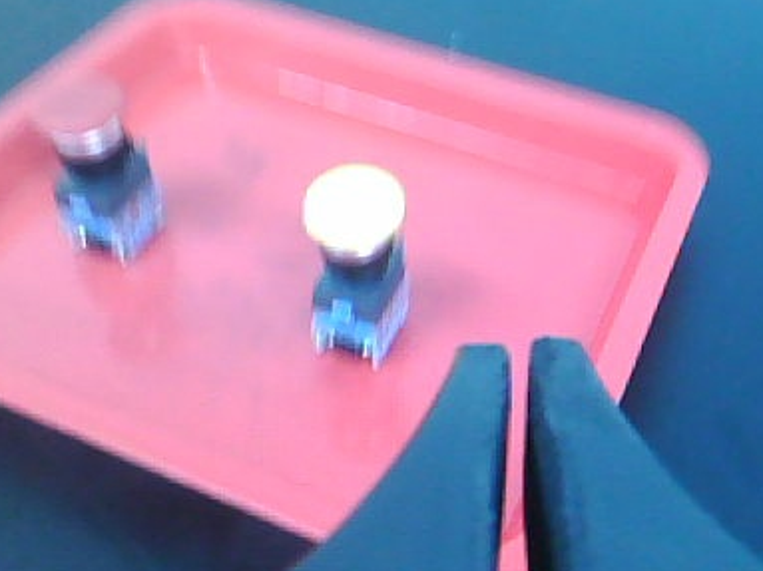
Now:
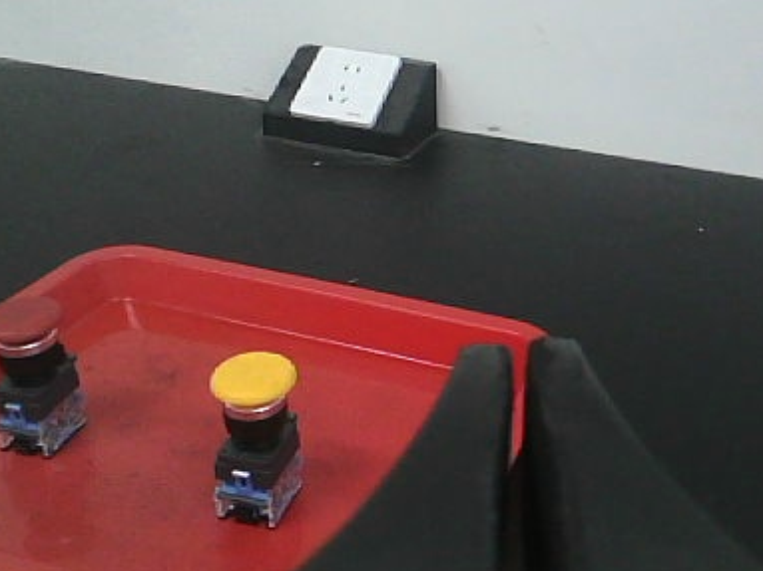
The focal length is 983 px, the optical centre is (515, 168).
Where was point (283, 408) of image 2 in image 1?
[388, 249]
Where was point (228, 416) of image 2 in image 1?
[324, 252]
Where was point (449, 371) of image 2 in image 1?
[572, 173]
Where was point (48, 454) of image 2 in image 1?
[124, 261]
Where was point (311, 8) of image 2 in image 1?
out of view
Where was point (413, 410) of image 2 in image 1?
[532, 223]
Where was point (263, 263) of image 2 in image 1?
[352, 21]
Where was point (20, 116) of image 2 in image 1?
out of view
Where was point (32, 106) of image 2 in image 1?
out of view
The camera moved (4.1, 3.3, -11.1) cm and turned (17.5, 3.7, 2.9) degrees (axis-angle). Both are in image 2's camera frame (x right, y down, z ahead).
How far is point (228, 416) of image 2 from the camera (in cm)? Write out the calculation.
Same point in image 1: (324, 252)
Lens distortion: small
With the camera's turn undone = (324, 252) rotated by (-17.5, -3.7, -2.9) degrees = (252, 589)
Shift in y = 589 − 416 = 173 px
Pixels from centre = 589 − 168 = 421 px
Depth = (focal length × move down − pixels from centre × move ahead) ÷ shift = (983 × 3.3 − 421 × (-11.1)) ÷ 173 = (3243.9 − (-4673.1)) ÷ 173 = 7917 ÷ 173 = 45.8 cm
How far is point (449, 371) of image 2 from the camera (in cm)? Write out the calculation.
Same point in image 1: (572, 173)
Lens distortion: small
With the camera's turn undone = (572, 173) rotated by (-17.5, -3.7, -2.9) degrees = (517, 482)
Shift in y = 482 − 371 = 111 px
Pixels from centre = 482 − 168 = 314 px
Depth = (focal length × move down − pixels from centre × move ahead) ÷ shift = (983 × 3.3 − 314 × (-11.1)) ÷ 111 = (3243.9 − (-3485.4)) ÷ 111 = 6729.3 ÷ 111 = 60.6 cm
